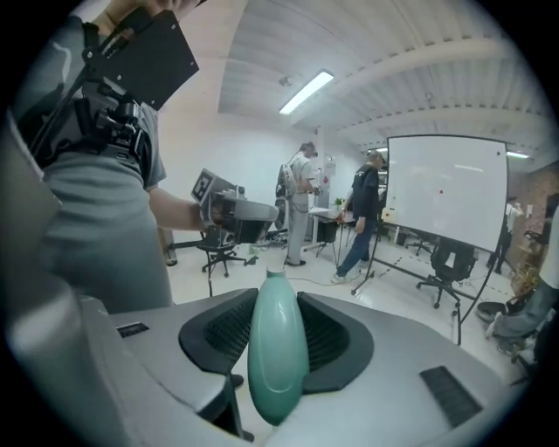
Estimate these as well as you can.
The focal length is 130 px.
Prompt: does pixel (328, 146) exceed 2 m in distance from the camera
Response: Yes.

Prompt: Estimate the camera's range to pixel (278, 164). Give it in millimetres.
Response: About 3193 mm.

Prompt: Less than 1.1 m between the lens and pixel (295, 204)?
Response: No.

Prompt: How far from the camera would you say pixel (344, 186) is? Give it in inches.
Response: About 164.1 in.

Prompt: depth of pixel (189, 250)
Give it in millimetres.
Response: About 2510 mm.

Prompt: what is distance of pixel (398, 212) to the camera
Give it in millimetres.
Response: About 1078 mm.

